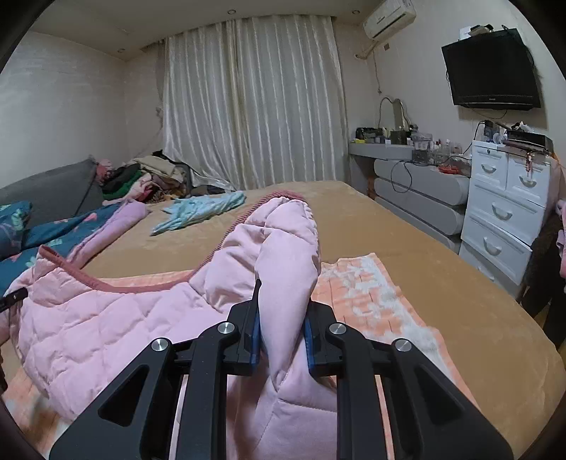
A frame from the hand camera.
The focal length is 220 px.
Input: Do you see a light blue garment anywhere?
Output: yes
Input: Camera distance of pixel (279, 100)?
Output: 7.3 ft
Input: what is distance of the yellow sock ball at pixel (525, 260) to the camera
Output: not found
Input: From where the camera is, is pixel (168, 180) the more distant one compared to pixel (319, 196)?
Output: yes
